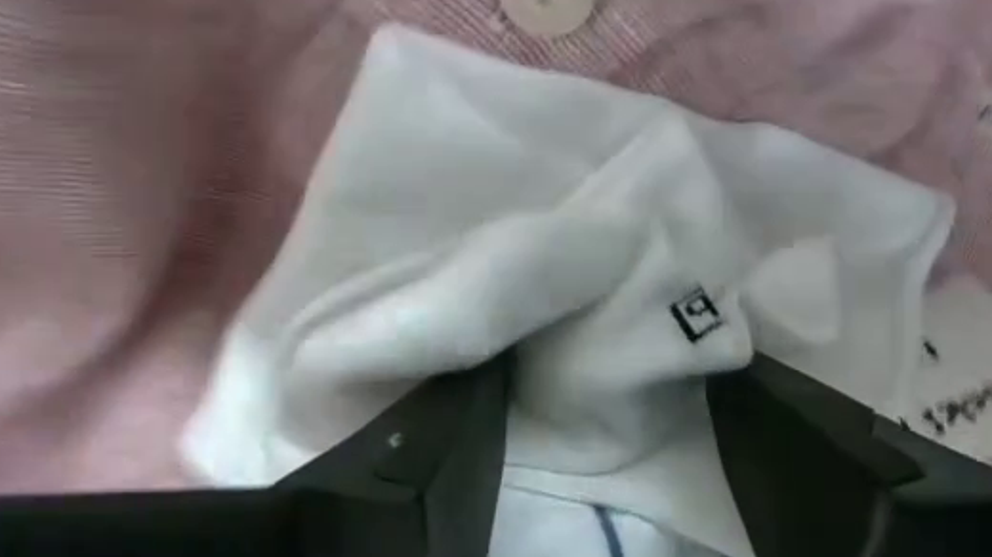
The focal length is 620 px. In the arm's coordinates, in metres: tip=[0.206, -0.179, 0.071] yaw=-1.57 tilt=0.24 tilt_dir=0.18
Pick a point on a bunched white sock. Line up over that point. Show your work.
Bunched white sock: pixel (588, 275)
Going straight down, the gripper lands at: (622, 362)
Error right in the picture ≈ -0.006 m
Error up in the picture ≈ 0.017 m
Picture right, in the arm's axes = (cos(yaw), sin(yaw)) = (cos(-1.57), sin(-1.57)) = (0.001, -1.000)
Picture up, in the arm's axes = (-sin(yaw), cos(yaw)) = (1.000, 0.001)
Move = error right × picture right + error up × picture up = -0.006 × (0.001, -1.000) + 0.017 × (1.000, 0.001) = (0.017, 0.006) m
Target = tip + move = (0.206, -0.179) + (0.017, 0.006) = (0.223, -0.173) m
Distance to move = √(0.017² + 0.006²) = 0.018 m
Lined up to begin with (within 0.02 m)? 0.018 < 0.02, so yes
